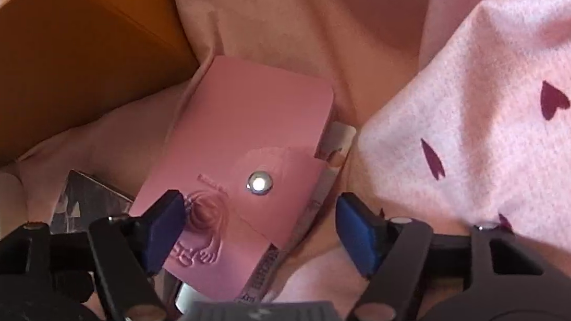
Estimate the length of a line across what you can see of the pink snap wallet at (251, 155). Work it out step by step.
True size ≈ 10.3 cm
Endpoints: (186, 282), (295, 73)
Size in the image = √((295 - 186)² + (282 - 73)²) = 236 px
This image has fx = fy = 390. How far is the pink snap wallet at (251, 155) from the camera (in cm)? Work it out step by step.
Distance = focal length × true size / size in the image = 390 × 10.3 / 236 = 17.0 cm
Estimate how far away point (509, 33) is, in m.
0.091
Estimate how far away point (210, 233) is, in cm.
15.2
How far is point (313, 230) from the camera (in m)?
0.161
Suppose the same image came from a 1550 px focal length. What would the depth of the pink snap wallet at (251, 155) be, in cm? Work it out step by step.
Distance = focal length × true size / size in the image = 1550 × 10.3 / 236 = 67.6 cm
